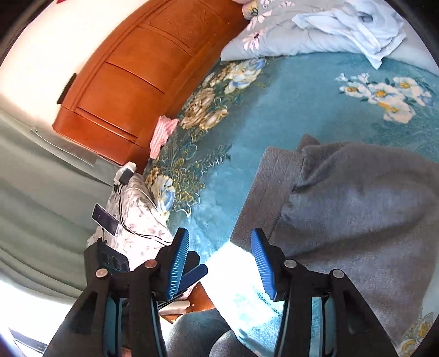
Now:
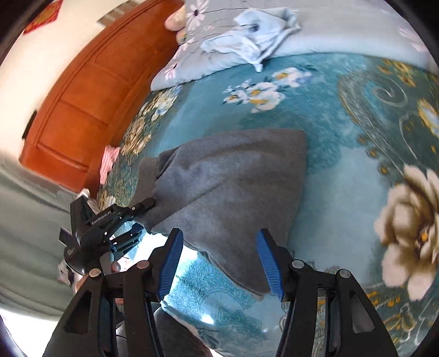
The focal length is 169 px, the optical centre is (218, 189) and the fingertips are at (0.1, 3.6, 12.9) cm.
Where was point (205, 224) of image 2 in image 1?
[383, 282]
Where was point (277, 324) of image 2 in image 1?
out of view
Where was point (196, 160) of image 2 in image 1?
[370, 180]
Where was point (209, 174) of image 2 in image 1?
[386, 207]
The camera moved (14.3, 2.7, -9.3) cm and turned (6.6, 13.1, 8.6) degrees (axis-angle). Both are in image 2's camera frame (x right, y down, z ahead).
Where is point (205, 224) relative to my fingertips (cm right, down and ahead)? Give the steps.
Match in image 1: (383, 282)
Lens distortion: too large to triangulate
Depth ≈ 19.0 cm
Right of the camera = (x - centre x) · depth / focal length = (205 - 218) · 19.0 / 169 = -1.5 cm
Down from the camera = (y - centre y) · depth / focal length = (224 - 189) · 19.0 / 169 = 3.9 cm
From the fingertips = (right, down, depth) - fingertips = (-1.5, 3.9, 19.0) - (0.1, 3.6, 12.9) = (-1.6, 0.3, 6.1) cm
Between the fingers? no
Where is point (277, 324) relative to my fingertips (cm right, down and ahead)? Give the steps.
Match in image 1: out of view, so can't triangulate
Depth ≈ 15.7 cm
Right of the camera ≈ 7.6 cm
Down from the camera ≈ 17.6 cm
From the fingertips = (right, down, depth) - fingertips = (7.6, 17.6, 15.7) - (0.1, 3.6, 12.9) = (7.5, 14.0, 2.8) cm
Between the fingers? no
